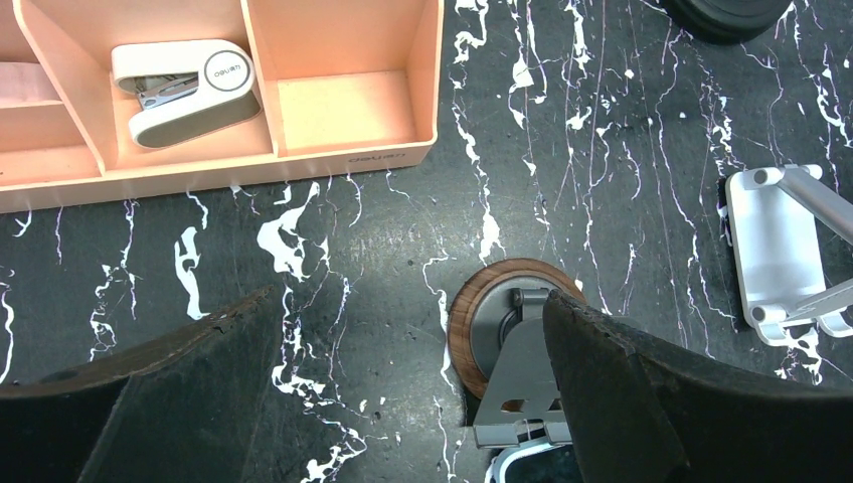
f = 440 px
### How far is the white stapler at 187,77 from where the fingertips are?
My estimate: 156 mm.

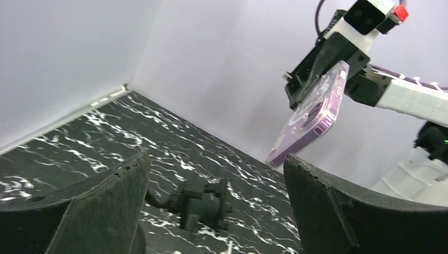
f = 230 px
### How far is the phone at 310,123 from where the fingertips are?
My estimate: 78 mm.

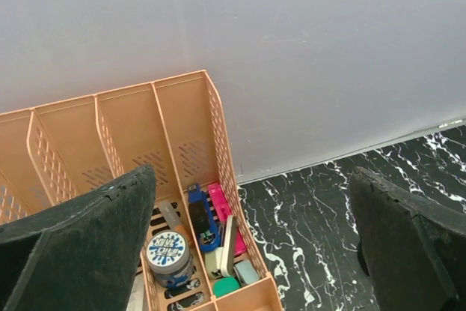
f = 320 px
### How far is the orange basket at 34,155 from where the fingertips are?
My estimate: 370 mm.

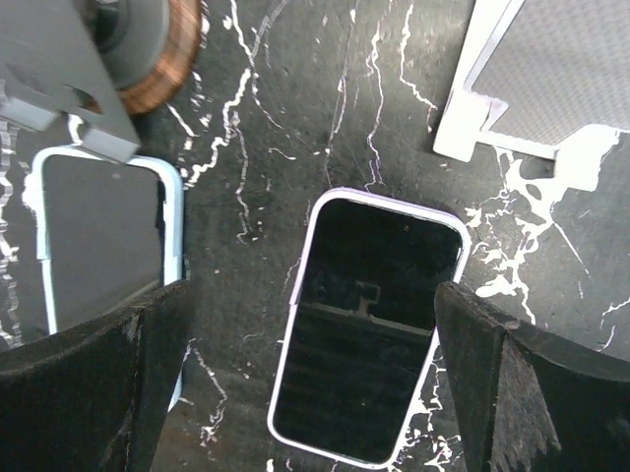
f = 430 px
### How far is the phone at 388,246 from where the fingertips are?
My estimate: 65 mm.

